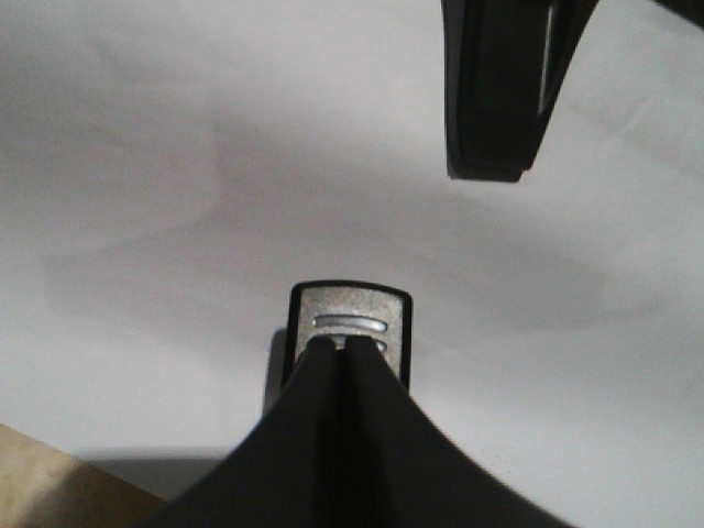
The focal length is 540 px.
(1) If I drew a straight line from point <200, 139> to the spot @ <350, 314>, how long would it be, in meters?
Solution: That's roughly 0.113m.
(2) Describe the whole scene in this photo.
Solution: A silver-grey object with a black edge and horizontal ridges lies on a creased white surface, partly hidden by a dark, pointed shape at the bottom of the view. Another black part reaches in from the top, and a patch of brown surface shows in the lower left corner.
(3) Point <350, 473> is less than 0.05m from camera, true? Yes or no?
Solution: no
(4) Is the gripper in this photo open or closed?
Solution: Open
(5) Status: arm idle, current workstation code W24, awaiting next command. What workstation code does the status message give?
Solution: W24
